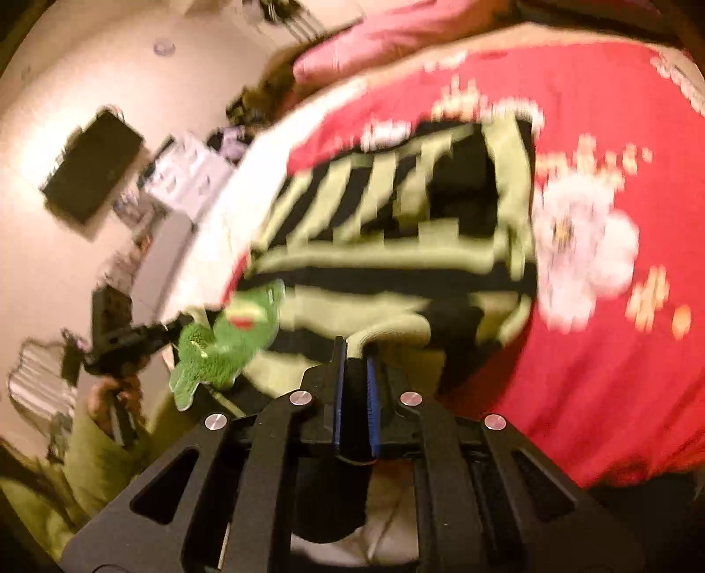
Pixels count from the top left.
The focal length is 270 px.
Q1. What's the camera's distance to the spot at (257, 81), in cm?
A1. 227.5cm

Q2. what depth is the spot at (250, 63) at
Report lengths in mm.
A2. 2201mm

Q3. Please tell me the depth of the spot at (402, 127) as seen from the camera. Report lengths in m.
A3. 0.396m

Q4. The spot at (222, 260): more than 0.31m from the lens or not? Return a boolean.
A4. true

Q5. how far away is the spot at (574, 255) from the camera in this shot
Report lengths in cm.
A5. 15.4cm

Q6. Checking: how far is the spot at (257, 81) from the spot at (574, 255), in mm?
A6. 3288mm

